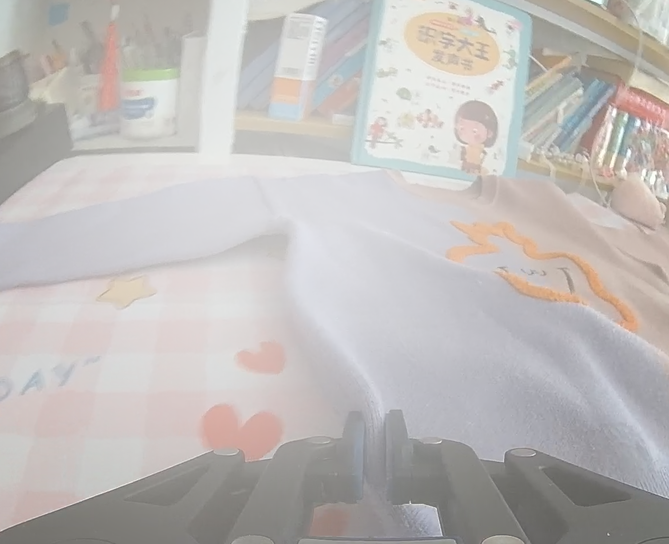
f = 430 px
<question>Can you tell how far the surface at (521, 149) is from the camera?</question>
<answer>592 mm</answer>
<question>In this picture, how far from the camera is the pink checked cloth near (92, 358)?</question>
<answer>185 mm</answer>
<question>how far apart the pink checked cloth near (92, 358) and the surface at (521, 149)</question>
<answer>615 mm</answer>
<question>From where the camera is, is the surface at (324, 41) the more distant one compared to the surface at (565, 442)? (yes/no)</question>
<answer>yes</answer>
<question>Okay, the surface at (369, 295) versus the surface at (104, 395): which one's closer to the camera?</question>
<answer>the surface at (104, 395)</answer>
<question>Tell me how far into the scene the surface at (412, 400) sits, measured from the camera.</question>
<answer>168 mm</answer>
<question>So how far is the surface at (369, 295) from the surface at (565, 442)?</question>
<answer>126 mm</answer>
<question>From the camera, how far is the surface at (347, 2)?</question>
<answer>522 mm</answer>
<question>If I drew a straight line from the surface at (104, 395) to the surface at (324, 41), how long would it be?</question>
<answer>541 mm</answer>
